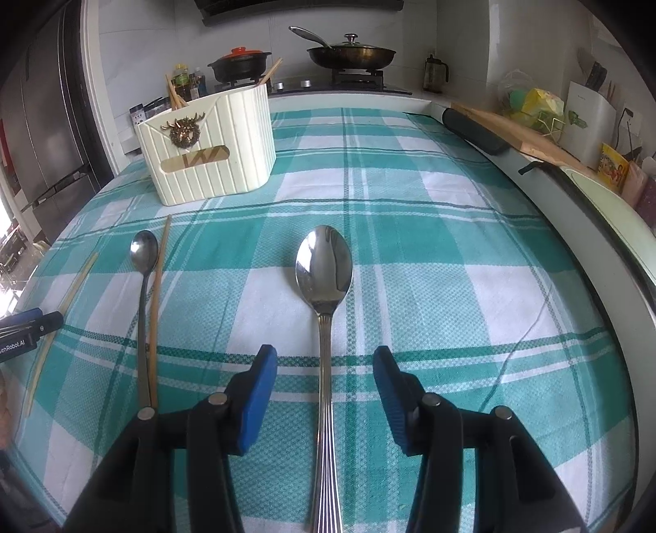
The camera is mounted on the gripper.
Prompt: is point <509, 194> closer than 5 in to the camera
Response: no

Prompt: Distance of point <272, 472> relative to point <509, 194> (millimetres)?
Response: 413 mm

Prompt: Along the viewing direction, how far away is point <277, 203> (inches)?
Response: 10.3 in

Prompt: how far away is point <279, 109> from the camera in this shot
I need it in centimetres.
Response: 57.4 cm

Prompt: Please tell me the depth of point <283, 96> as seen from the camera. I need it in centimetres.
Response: 57.5 cm

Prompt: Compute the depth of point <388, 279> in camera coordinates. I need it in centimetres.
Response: 18.6 cm

